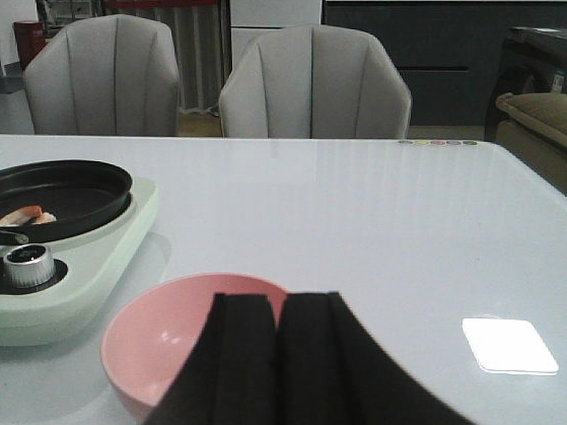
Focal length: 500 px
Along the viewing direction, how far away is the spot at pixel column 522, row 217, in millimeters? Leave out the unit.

632

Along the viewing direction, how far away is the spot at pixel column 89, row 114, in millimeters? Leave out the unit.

1626

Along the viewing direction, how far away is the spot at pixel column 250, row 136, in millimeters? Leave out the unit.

1292

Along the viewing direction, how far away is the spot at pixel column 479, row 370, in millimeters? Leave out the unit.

386

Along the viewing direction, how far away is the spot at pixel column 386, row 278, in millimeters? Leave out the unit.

500

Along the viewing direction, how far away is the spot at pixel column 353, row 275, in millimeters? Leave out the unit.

503

